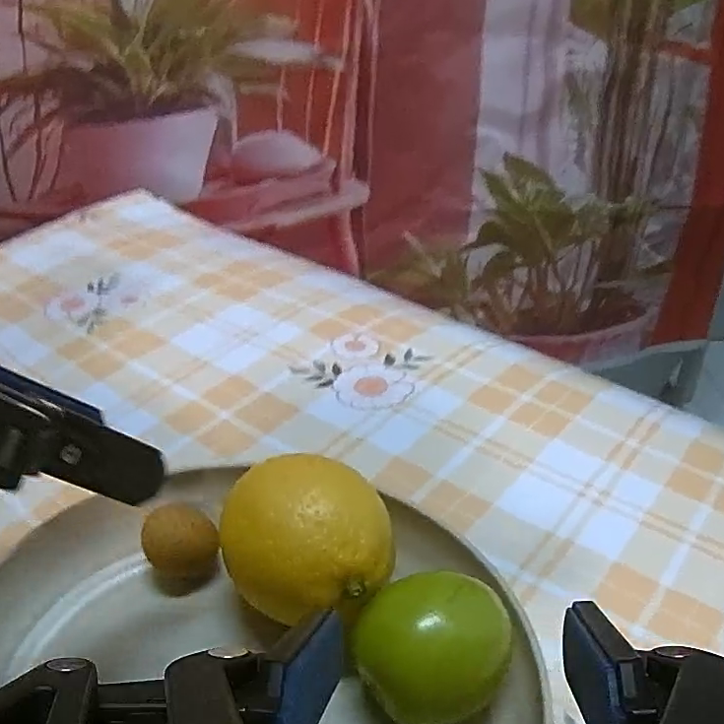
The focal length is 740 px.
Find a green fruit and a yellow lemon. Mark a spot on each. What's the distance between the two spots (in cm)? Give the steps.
Green fruit: at (433, 649), depth ≈ 19.7 cm
Yellow lemon: at (307, 537), depth ≈ 21.4 cm
Gap across the image ≈ 4.8 cm
Depth gap = 21.4 - 19.7 = 1.7 cm
Distance = √(gap across the image² + depth gap²) = √(4.8² + 1.7²) = 5.1 cm
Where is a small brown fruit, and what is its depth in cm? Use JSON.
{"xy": [179, 535], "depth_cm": 24.7}
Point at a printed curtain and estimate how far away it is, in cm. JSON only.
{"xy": [190, 5], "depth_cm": 51.5}
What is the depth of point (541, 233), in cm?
79.7
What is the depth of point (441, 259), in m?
0.78
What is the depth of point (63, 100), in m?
0.52
